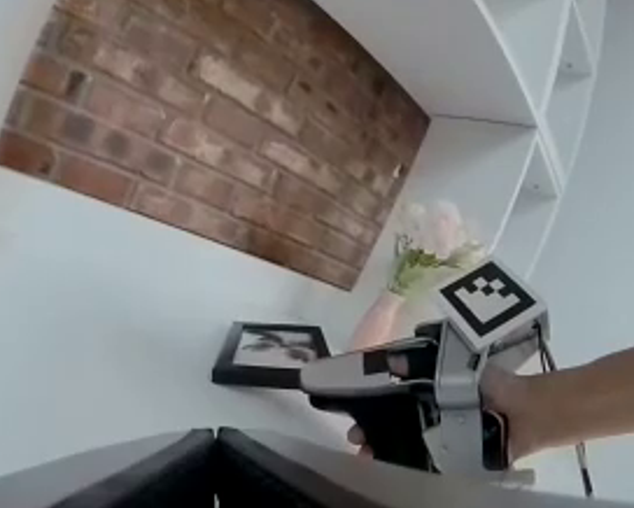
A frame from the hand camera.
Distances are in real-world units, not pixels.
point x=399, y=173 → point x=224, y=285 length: 54.0 cm
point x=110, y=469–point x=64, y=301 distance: 28.0 cm
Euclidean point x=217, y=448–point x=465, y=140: 73.6 cm
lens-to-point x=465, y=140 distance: 69.6 cm
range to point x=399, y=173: 88.6 cm
